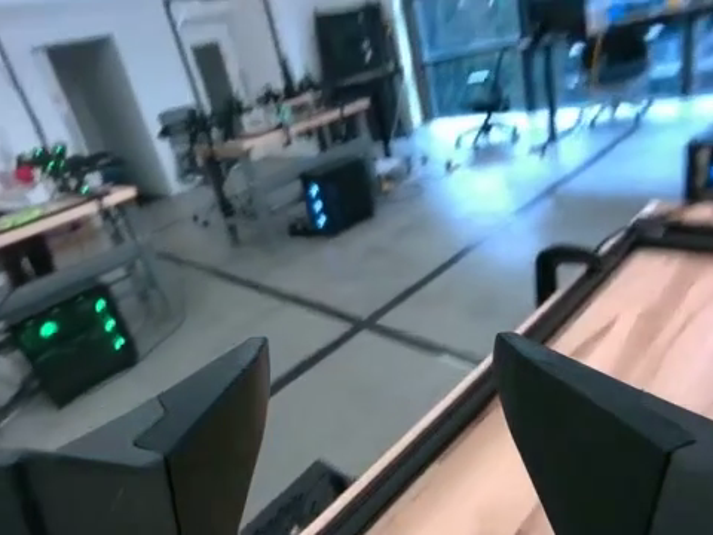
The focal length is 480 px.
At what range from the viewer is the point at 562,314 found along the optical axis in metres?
0.616

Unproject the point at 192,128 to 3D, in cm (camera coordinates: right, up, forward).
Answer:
(-121.6, 102.7, 350.7)

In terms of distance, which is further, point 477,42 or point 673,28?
point 477,42

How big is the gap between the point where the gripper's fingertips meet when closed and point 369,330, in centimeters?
229.4

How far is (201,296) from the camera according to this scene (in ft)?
10.715

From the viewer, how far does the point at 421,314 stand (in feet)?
7.905

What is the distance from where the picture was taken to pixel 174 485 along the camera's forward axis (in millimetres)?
59

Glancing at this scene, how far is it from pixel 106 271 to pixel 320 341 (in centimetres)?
127.2

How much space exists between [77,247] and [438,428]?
3.292 m

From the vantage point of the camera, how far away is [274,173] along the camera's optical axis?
3656 mm

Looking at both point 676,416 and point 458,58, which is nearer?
point 676,416

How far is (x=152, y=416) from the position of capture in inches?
2.60

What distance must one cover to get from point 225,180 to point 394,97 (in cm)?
182.1

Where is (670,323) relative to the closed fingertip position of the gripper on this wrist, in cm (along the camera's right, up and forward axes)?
(36.0, -4.5, 46.2)

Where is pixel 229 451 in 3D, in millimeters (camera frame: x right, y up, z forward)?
(-21, -30, 78)

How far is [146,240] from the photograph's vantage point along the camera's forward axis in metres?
2.838

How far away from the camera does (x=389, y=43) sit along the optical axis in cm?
434.2

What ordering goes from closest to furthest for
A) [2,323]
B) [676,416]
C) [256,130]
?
[676,416] < [2,323] < [256,130]

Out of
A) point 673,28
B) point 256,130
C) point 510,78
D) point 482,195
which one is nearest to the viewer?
point 256,130

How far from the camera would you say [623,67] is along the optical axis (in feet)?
13.443

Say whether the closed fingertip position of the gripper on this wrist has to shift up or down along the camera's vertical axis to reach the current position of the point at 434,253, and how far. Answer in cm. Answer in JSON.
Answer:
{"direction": "up", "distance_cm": 10.8}

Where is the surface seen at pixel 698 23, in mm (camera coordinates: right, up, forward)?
(2745, 1962, 3972)

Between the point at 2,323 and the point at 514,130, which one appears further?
the point at 514,130

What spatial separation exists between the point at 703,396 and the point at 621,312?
0.160m

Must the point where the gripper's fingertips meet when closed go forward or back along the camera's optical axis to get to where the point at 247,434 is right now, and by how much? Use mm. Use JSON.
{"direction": "back", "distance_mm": 22}

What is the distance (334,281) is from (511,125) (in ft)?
10.507

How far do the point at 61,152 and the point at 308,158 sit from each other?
5.656 ft
